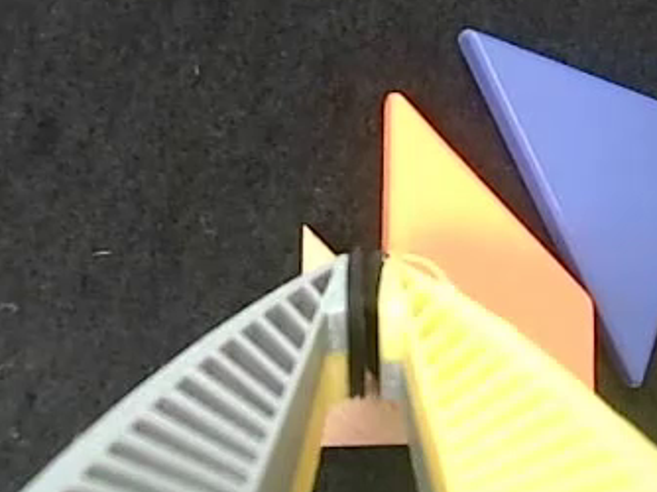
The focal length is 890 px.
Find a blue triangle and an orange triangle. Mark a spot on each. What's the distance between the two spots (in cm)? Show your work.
Blue triangle: at (602, 182), depth ≈ 15.1 cm
Orange triangle: at (473, 258), depth ≈ 14.7 cm
Difference in the image plane ≈ 2.5 cm
Depth difference = 15.1 - 14.7 = 0.4 cm
Total distance = sqrt(difference in the image plane^2 + depth difference^2) = sqrt(2.5^2 + 0.4^2) = 2.5 cm
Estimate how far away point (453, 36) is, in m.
0.159
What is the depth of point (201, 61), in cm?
15.3
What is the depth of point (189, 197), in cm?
15.0
